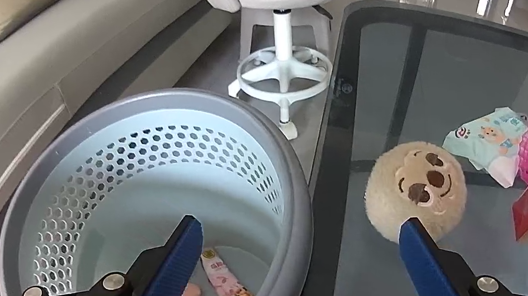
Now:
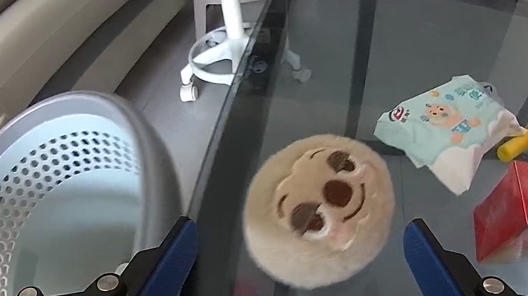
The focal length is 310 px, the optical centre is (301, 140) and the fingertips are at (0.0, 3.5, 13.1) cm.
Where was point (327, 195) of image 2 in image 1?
[429, 180]
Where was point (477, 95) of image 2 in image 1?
[516, 122]
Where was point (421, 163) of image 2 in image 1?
[480, 166]
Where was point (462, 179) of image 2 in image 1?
[507, 178]
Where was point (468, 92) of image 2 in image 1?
[509, 120]
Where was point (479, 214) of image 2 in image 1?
[517, 207]
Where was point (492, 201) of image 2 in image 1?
[527, 196]
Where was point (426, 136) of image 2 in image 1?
[482, 148]
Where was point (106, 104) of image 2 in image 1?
[223, 101]
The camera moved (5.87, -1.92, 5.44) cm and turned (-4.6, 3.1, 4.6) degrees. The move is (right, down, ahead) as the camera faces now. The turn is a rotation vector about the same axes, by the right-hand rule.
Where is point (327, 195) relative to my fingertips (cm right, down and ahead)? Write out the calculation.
In image 1: (429, 180)
Lens distortion: too large to triangulate
Estimated depth ≈ 12.8 cm
Right of the camera = (x - centre x) · depth / focal length = (327 - 301) · 12.8 / 310 = 1.1 cm
Down from the camera = (y - centre y) · depth / focal length = (195 - 140) · 12.8 / 310 = 2.3 cm
From the fingertips = (right, down, depth) - fingertips = (1.1, 2.3, 12.8) - (0.0, 3.5, 13.1) = (1.1, -1.2, -0.3) cm
Between the fingers? maybe
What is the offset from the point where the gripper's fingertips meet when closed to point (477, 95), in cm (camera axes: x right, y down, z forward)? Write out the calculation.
In image 1: (516, 122)
Lens distortion: too large to triangulate
Estimated depth ≈ 17.7 cm
Right of the camera ≈ 11.5 cm
Down from the camera ≈ -3.0 cm
From the fingertips = (right, down, depth) - fingertips = (11.5, -3.0, 17.7) - (0.0, 3.5, 13.1) = (11.5, -6.5, 4.6) cm
Between the fingers? no
